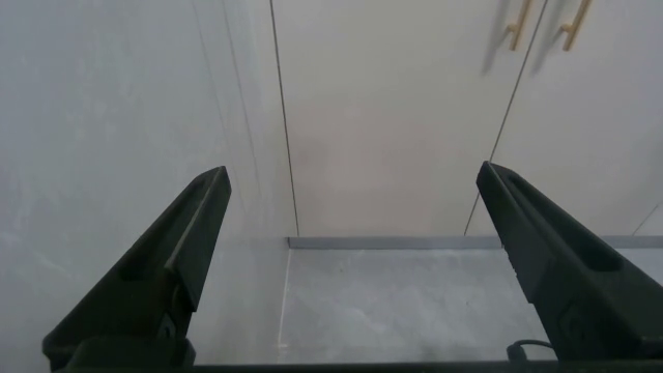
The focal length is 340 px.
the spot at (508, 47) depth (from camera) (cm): 51.2
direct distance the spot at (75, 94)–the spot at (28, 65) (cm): 2.5
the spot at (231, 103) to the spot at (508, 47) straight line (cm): 42.4
